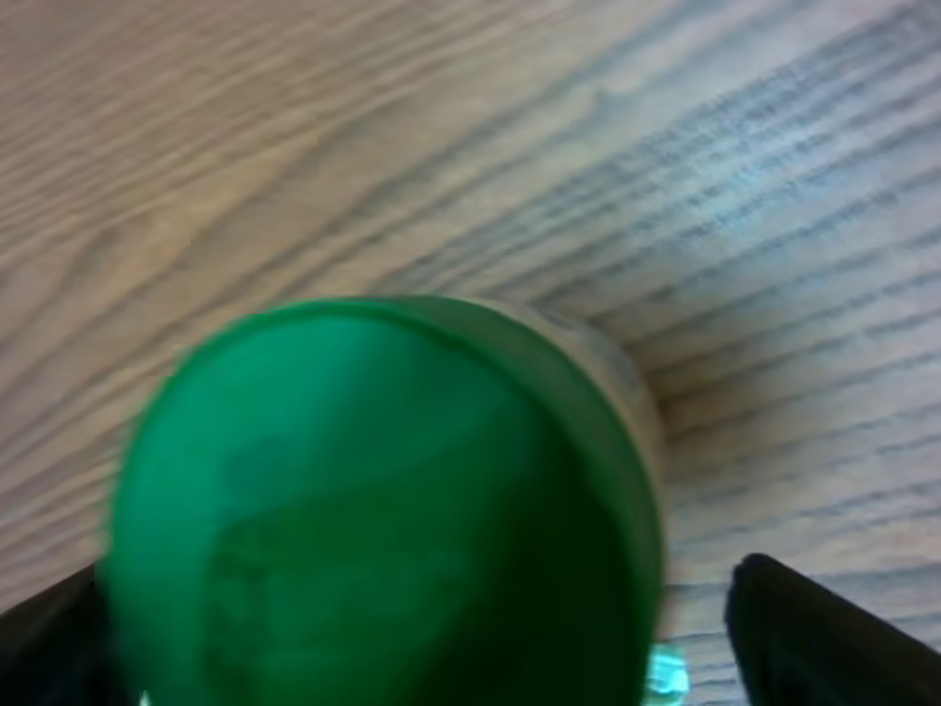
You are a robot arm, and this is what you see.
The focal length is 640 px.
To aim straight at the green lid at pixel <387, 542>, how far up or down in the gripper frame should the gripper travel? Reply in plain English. Looks like 3 cm up.
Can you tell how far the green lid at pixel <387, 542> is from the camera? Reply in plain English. Roughly 6 cm from the viewpoint.
